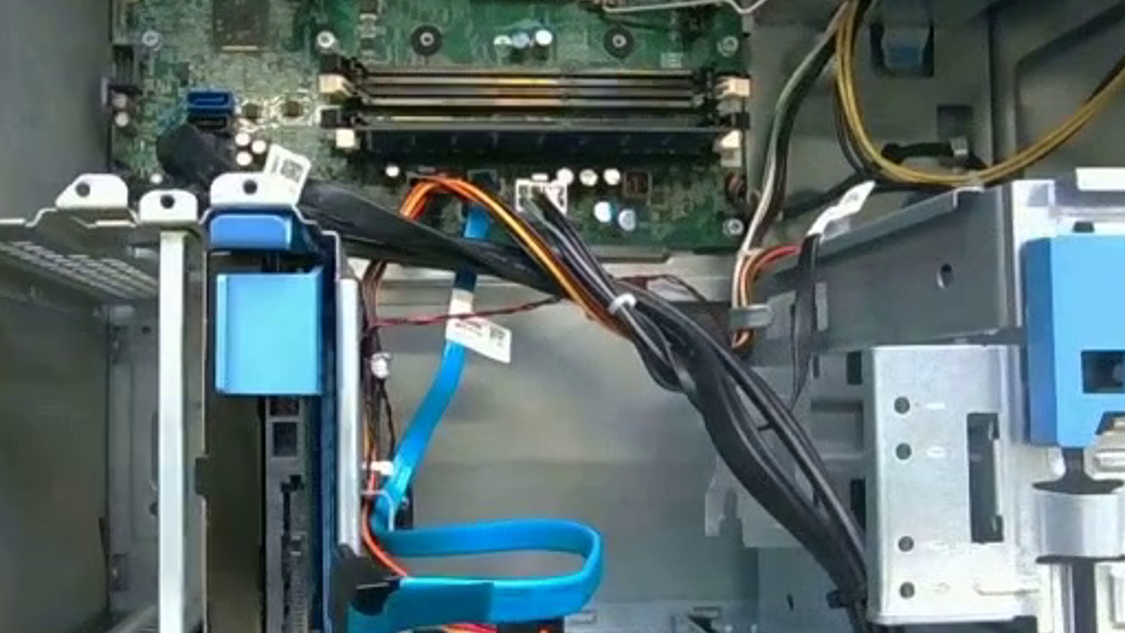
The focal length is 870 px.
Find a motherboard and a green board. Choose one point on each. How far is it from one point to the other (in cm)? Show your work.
Motherboard: pixel (365, 3), depth ≈ 33.3 cm
Green board: pixel (205, 20), depth ≈ 33.1 cm
Offset across the image ≈ 6.2 cm
Depth offset = 33.3 - 33.1 = 0.2 cm
Straight-line distance = √(offset across the image² + depth offset²) = √(6.2² + 0.2²) = 6.2 cm
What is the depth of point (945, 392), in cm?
18.9
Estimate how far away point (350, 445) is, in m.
0.20
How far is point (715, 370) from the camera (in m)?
0.25
